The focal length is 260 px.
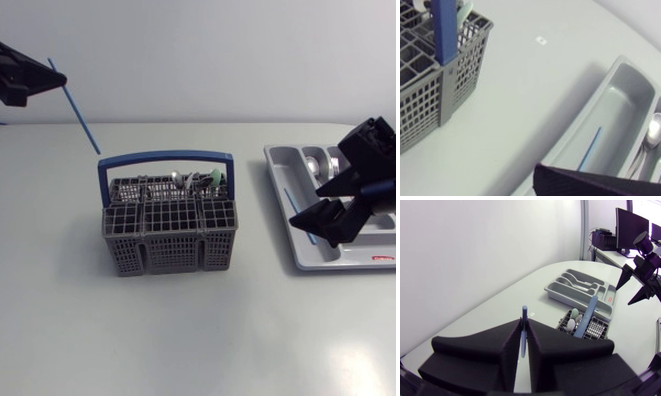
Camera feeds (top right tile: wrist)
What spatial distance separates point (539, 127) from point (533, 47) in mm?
155

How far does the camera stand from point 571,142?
0.349m

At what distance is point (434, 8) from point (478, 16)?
95 millimetres

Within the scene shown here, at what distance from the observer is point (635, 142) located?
12.54 inches

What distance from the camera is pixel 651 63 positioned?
53.8 cm

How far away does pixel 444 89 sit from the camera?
0.232 meters

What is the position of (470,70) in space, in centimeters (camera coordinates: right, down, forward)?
(-6.4, -3.0, 27.2)

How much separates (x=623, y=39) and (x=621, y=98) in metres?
0.183

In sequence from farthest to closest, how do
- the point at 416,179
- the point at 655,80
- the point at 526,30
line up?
the point at 655,80 → the point at 526,30 → the point at 416,179

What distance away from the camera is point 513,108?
1.162 feet

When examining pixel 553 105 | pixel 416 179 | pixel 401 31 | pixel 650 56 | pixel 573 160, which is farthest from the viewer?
pixel 650 56

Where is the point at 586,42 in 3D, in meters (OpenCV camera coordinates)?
(0.113, -0.106, 0.497)

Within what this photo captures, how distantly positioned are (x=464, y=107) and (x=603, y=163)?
20.7 centimetres

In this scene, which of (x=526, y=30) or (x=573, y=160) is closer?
(x=573, y=160)

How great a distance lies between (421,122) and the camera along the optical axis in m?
0.245

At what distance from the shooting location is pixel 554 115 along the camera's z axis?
37.0cm

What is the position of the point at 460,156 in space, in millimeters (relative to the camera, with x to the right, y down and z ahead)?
(-80, 69, 292)

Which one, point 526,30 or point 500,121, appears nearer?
point 500,121

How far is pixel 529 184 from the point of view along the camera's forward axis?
0.257m

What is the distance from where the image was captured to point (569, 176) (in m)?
0.081

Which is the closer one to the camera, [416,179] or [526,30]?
[416,179]

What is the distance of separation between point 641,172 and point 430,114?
0.305m

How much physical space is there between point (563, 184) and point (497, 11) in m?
0.440
